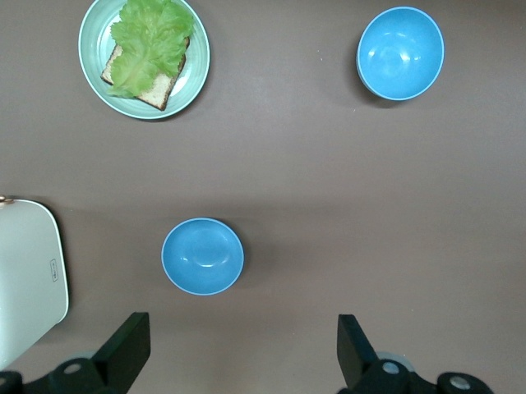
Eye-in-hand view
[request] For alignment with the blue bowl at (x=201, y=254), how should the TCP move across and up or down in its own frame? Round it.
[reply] 10 cm left; 7 cm down
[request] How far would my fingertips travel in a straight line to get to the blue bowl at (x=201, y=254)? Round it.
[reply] approximately 42 cm
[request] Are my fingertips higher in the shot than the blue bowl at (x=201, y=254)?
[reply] no
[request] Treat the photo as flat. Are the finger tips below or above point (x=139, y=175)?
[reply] below
